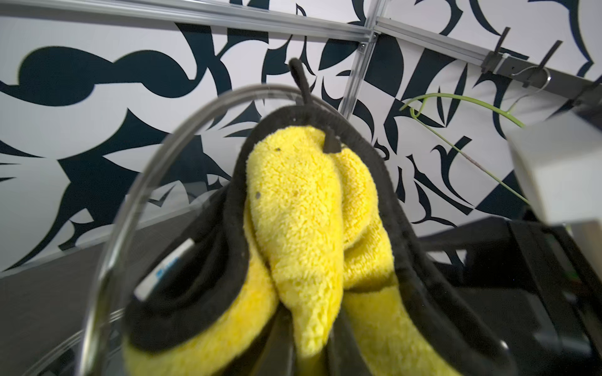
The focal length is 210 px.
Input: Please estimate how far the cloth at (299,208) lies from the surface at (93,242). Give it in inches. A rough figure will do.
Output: 23 inches.
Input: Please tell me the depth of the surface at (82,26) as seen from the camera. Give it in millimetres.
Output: 291 millimetres.
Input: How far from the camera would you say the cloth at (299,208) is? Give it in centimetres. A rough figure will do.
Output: 8 centimetres.
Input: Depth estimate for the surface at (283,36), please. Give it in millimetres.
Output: 476 millimetres.
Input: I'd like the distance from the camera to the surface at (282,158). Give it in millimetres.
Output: 84 millimetres.
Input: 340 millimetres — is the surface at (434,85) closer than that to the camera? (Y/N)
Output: N.
